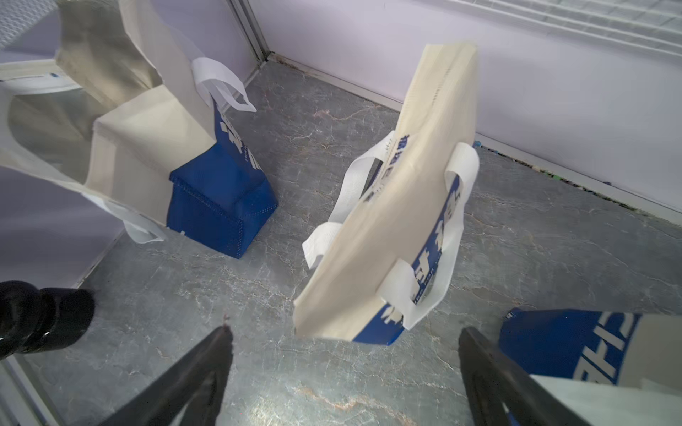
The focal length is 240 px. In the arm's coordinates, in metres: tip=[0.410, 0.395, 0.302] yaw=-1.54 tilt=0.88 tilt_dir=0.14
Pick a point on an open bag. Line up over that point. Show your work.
Open bag: at (147, 147)
Spot straight below the gripper: (358, 333)
Gap right in the image ≈ -0.189 m
Gap up in the image ≈ 0.142 m
Image right, in the arm's axes = (cos(yaw), sin(yaw)) = (cos(-1.54), sin(-1.54)) = (0.031, -1.000)
Image up, in the arm's axes = (-sin(yaw), cos(yaw)) = (1.000, 0.031)
Move = gap right · image right + gap up · image up = -0.189 · (0.031, -1.000) + 0.142 · (1.000, 0.031) = (0.136, 0.193) m
Goal = tip + move = (0.410, 0.395) + (0.136, 0.193) = (0.546, 0.588) m
Length of the move = √(0.136² + 0.193²) = 0.236 m
Lined up before moving (within 0.02 m)? 0.236 ≥ 0.02, so no
